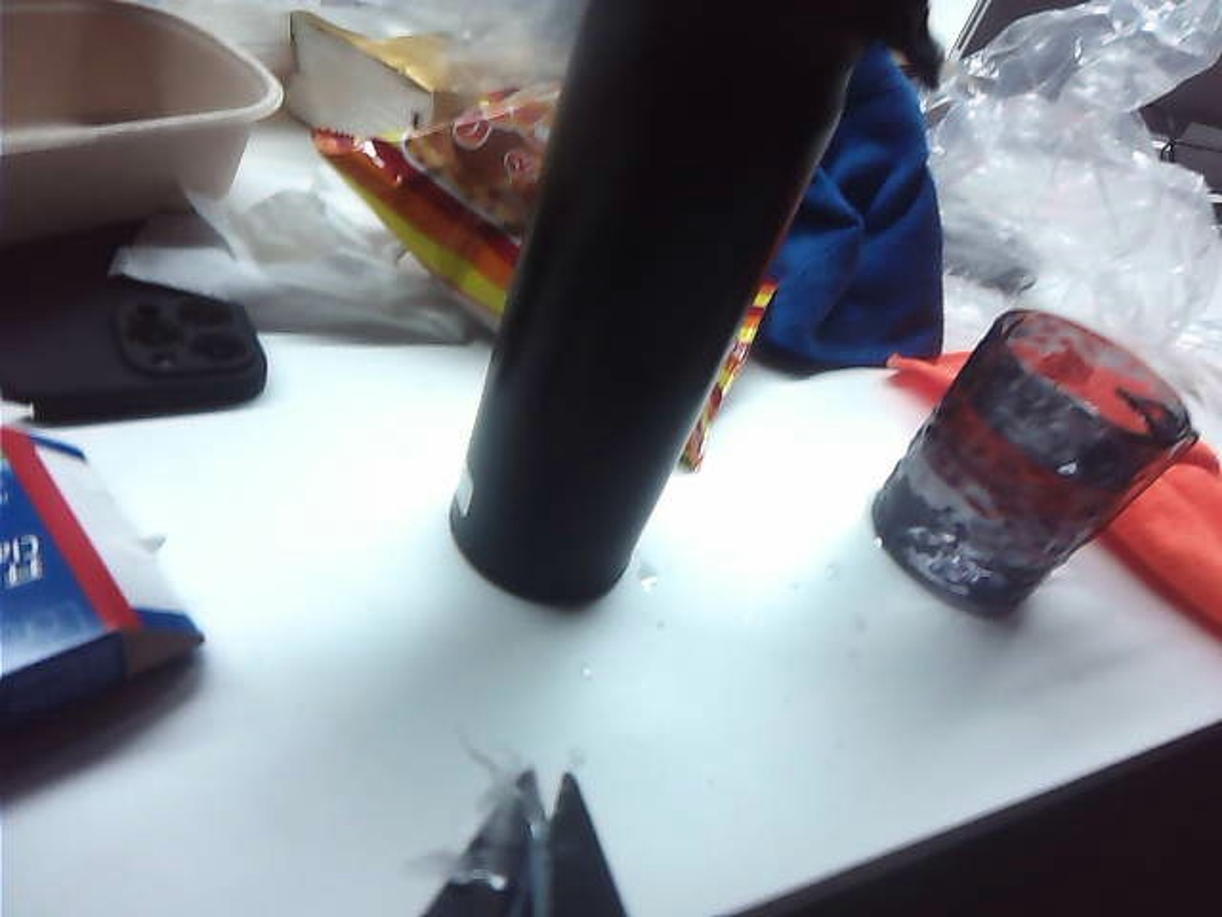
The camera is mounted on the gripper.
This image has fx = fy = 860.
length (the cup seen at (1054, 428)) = 12.0 cm
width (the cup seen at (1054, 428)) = 7.3 cm
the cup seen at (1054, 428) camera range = 29.7 cm
